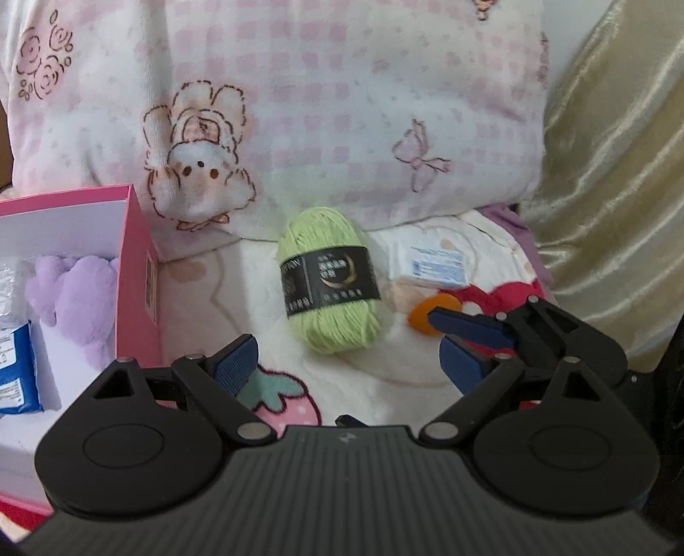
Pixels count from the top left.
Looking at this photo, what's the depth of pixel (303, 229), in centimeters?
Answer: 24.2 cm
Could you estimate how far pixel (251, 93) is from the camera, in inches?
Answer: 8.8 in
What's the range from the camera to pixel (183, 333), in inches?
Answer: 9.4 in
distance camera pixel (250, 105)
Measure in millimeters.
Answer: 229 mm
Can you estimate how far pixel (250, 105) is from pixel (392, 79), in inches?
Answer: 5.2 in
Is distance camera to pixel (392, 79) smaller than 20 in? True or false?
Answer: true
